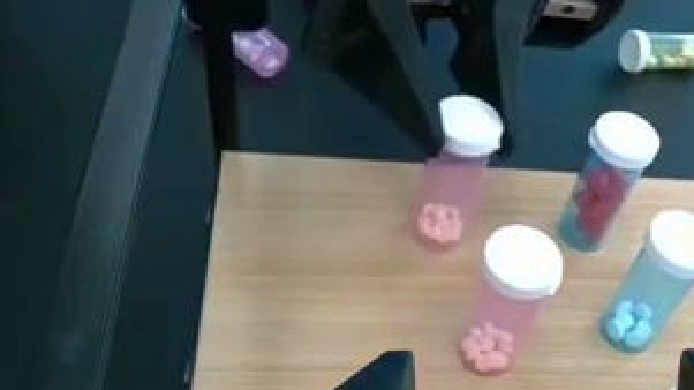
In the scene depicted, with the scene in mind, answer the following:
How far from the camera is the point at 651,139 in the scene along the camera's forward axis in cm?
28.5

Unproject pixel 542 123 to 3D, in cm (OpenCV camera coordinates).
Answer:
(11.6, -4.3, 43.8)

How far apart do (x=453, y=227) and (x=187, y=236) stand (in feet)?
0.42

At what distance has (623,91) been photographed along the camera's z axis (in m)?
0.47

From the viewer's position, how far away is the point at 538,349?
0.28m

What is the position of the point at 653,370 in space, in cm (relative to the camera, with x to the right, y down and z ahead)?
(12.2, 6.9, 28.0)

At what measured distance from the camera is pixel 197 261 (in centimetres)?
35.8

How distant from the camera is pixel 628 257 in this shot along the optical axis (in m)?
0.32

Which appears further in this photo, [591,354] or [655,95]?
[655,95]

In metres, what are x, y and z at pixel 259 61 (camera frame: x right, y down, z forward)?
(-0.046, -0.073, 0.443)

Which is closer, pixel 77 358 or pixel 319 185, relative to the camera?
pixel 77 358

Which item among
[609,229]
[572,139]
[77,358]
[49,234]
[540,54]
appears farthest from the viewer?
[540,54]

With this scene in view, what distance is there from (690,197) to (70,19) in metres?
0.35

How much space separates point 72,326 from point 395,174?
22.6 centimetres

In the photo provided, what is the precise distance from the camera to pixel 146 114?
0.17 m

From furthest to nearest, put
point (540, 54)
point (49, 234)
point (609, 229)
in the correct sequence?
point (540, 54) → point (49, 234) → point (609, 229)

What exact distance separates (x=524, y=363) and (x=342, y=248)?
88mm

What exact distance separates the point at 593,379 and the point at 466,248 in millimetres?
78

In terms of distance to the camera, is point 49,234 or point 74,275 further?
point 49,234

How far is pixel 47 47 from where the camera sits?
450mm

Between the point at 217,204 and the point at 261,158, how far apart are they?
0.104ft

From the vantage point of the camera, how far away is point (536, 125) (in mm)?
435

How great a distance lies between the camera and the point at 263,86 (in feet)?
1.44
